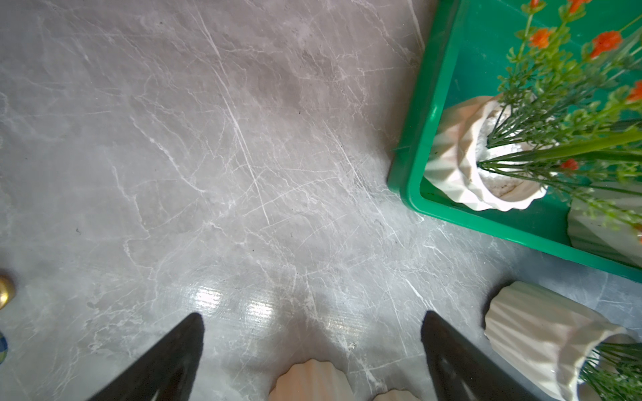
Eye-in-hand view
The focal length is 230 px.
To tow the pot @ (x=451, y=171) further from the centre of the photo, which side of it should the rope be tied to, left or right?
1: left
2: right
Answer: 2
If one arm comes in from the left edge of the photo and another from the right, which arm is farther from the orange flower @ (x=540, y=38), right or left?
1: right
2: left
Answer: 2
